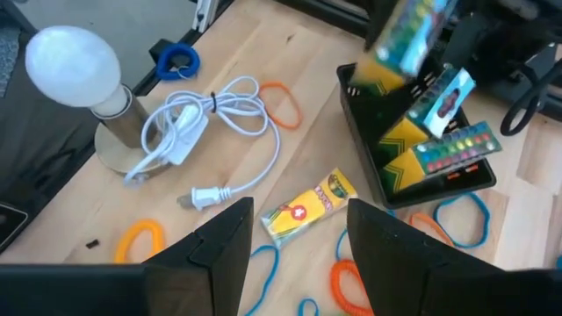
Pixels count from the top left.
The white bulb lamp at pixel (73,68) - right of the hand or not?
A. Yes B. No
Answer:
B. No
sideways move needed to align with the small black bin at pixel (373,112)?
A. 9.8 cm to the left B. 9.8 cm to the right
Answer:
B. 9.8 cm to the right
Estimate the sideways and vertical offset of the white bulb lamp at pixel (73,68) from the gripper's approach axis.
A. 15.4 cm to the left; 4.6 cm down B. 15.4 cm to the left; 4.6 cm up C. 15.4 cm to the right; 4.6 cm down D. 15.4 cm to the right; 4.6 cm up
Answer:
B. 15.4 cm to the left; 4.6 cm up
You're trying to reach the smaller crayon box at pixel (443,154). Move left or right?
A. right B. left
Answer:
A. right
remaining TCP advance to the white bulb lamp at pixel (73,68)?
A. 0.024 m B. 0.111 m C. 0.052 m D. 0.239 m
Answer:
B. 0.111 m
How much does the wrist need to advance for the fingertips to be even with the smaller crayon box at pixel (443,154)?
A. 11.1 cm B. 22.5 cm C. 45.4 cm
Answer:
A. 11.1 cm
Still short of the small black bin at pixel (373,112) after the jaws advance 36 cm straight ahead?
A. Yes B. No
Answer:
B. No
